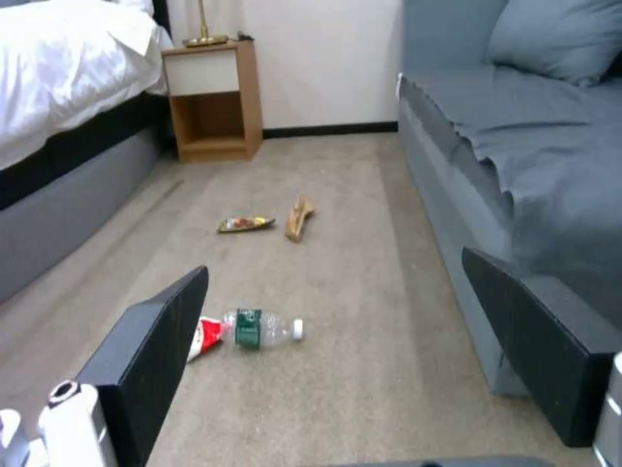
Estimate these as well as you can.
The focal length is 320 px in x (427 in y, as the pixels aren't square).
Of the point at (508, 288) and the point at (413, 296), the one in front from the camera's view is the point at (508, 288).
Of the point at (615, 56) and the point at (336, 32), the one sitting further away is the point at (336, 32).
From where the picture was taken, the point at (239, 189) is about 1414 mm away.
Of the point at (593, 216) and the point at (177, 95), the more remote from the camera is the point at (177, 95).
